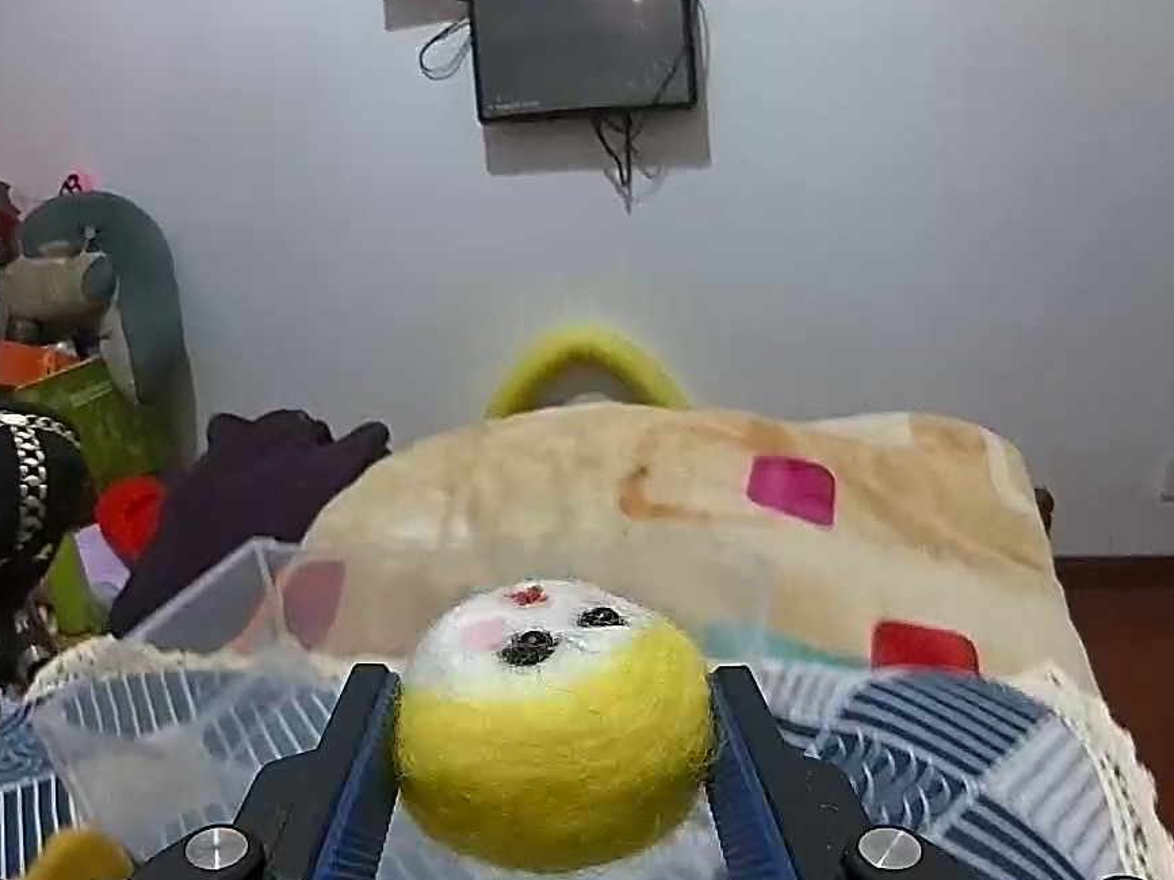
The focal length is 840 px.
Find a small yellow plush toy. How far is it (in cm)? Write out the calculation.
Pixel: (555, 704)
Endpoints: (396, 726), (711, 726)
Size in the image = 711 − 396 = 315 px
Physical size ≈ 4.2 cm
Distance from the camera = focal length × physical size / size in the image = 840 × 4.2 / 315 = 11.2 cm
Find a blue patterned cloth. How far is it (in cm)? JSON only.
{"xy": [962, 760], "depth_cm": 26.5}
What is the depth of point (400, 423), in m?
1.75
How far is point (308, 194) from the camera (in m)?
1.59
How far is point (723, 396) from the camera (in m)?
1.57
